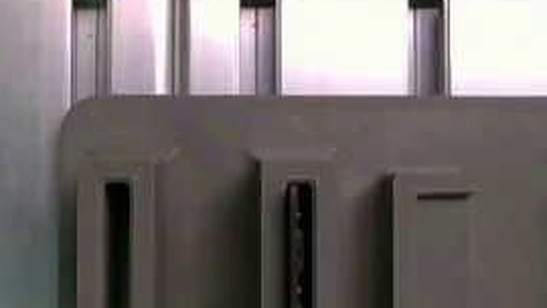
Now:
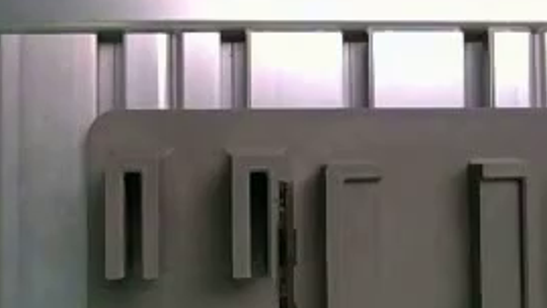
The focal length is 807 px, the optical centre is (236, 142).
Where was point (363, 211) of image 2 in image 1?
[444, 240]
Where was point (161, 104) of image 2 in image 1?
[158, 87]
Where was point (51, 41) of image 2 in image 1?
[10, 2]
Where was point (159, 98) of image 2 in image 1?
[156, 79]
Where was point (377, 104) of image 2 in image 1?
[456, 90]
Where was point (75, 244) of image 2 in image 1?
[41, 280]
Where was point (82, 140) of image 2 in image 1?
[51, 135]
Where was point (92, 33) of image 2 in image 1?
out of view
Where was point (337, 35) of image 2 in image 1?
out of view
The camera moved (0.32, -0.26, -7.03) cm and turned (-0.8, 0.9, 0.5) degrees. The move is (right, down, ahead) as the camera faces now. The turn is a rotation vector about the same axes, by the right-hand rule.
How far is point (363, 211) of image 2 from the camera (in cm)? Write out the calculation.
Match in image 1: (444, 240)
Lens distortion: small
With the camera's turn undone = (444, 240) rotated by (0.8, -0.9, -0.5) degrees = (431, 226)
Parallax in x = 431 - 363 = 68 px
Pixels from centre = 431 - 236 = 195 px
Depth = (focal length * move right - pixels from centre * move ahead) / parallax = (807 * 0.32 - 195 * (-7.03)) / 68 = (258.24 - (-1370.85)) / 68 = 1629.09 / 68 = 24.0 cm
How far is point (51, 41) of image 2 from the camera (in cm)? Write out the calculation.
Match in image 1: (10, 2)
Lens distortion: small
With the camera's turn undone = (10, 2) rotated by (0.8, -0.9, -0.5) degrees = (-6, -8)
Parallax in x = -6 - 51 = -57 px
Pixels from centre = -6 - 236 = -242 px
Depth = (focal length * move right - pixels from centre * move ahead) / parallax = (807 * 0.32 - (-242) * (-7.03)) / (-57) = (258.24 - 1701.26) / (-57) = -1443.02 / (-57) = 25.3 cm
